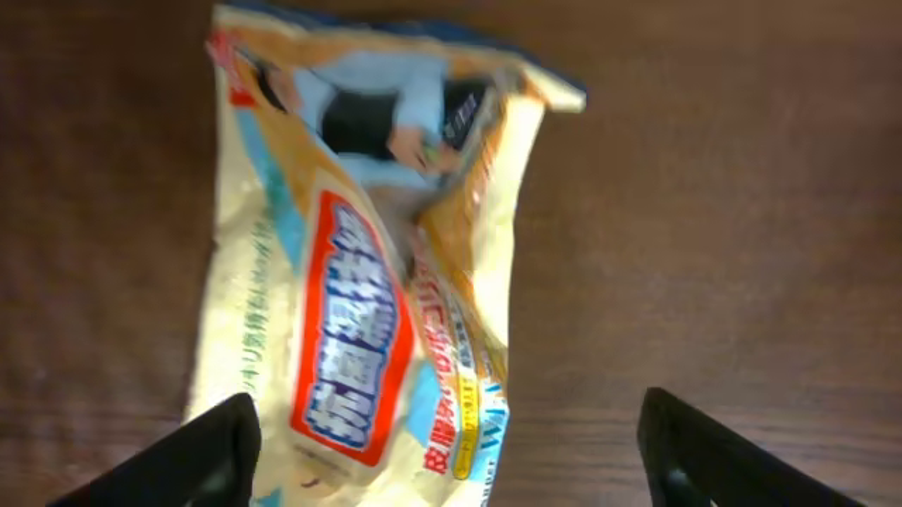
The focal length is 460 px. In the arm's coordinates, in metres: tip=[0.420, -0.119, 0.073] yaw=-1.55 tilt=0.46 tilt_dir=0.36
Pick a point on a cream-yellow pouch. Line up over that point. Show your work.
Cream-yellow pouch: pixel (353, 282)
Spot straight below the gripper: (471, 367)
Offset right in the picture ≈ -0.038 m
Offset up in the picture ≈ 0.024 m
Picture right, in the arm's axes = (cos(yaw), sin(yaw)) = (cos(-1.55), sin(-1.55)) = (0.021, -1.000)
Picture up, in the arm's axes = (-sin(yaw), cos(yaw)) = (1.000, 0.021)
Move = offset right · picture right + offset up · picture up = -0.038 · (0.021, -1.000) + 0.024 · (1.000, 0.021) = (0.023, 0.039) m
Target = tip + move = (0.420, -0.119) + (0.023, 0.039) = (0.443, -0.080) m
Length of the move = √(0.023² + 0.039²) = 0.045 m
Lined up before the move (within 0.02 m)? 0.045 ≥ 0.02, so no
